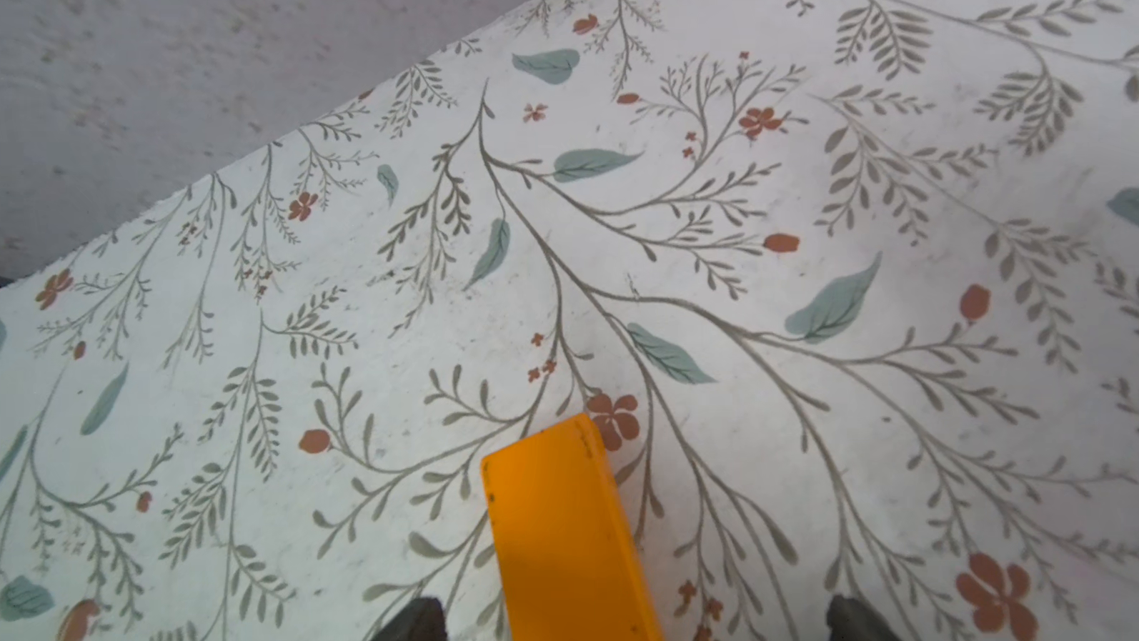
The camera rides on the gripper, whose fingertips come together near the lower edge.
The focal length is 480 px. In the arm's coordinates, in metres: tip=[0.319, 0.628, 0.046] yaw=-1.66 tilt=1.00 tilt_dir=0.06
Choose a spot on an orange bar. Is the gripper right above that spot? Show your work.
Orange bar: at (574, 582)
Spot straight below the gripper: (632, 627)
Offset right in the image: about -0.013 m
Offset up in the image: about 0.008 m
Image right, in the arm's axes = (cos(yaw), sin(yaw)) = (cos(-1.66), sin(-1.66)) = (-0.089, -0.996)
Image up, in the arm's axes = (-sin(yaw), cos(yaw)) = (0.996, -0.089)
Move = offset right * image right + offset up * image up = -0.013 * (-0.089, -0.996) + 0.008 * (0.996, -0.089) = (0.009, 0.012) m
New position = tip + move = (0.319, 0.628) + (0.009, 0.012) = (0.328, 0.640) m
Distance to move = sqrt(0.009^2 + 0.012^2) = 0.015 m
Lined up (within 0.02 m)? 0.015 < 0.02, so yes
